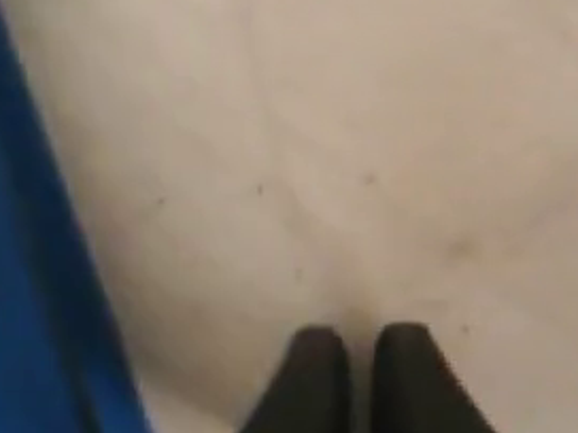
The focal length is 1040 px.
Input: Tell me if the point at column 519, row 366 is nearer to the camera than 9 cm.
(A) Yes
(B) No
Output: B
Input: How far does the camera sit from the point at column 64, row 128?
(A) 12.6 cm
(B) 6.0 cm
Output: A
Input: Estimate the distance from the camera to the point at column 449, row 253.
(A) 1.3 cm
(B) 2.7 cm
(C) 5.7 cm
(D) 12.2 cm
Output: D
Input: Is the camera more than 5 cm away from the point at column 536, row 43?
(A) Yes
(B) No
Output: A
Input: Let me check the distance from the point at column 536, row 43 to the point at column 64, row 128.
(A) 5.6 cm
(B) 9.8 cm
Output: A
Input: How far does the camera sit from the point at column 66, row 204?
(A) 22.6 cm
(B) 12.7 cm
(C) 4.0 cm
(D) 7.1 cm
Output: B
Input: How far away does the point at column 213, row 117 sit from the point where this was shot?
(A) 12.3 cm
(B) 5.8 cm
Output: A
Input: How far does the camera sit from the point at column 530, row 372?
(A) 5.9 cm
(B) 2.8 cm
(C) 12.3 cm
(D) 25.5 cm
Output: C
